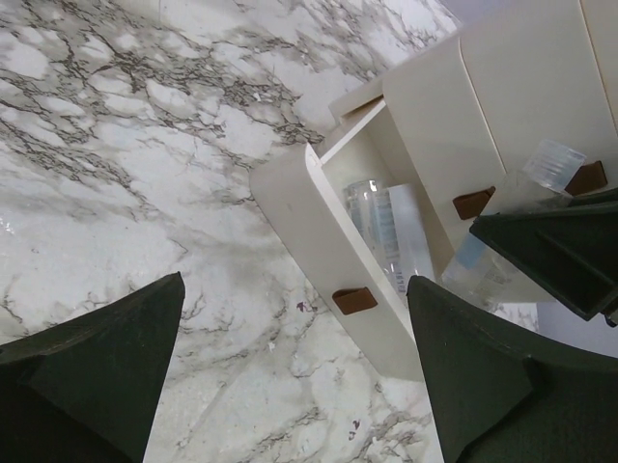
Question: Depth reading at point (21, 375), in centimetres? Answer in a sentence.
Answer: From where the picture was taken, point (21, 375) is about 6.6 centimeters away.

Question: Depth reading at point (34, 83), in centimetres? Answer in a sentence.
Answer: From where the picture was taken, point (34, 83) is about 23.4 centimeters away.

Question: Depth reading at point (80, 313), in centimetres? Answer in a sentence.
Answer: From where the picture was taken, point (80, 313) is about 23.4 centimeters away.

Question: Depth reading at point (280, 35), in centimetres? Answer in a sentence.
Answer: From where the picture was taken, point (280, 35) is about 37.8 centimeters away.

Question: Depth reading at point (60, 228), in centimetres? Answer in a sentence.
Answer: From where the picture was taken, point (60, 228) is about 23.3 centimeters away.

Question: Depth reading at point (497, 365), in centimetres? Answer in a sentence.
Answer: From where the picture was taken, point (497, 365) is about 7.9 centimeters away.

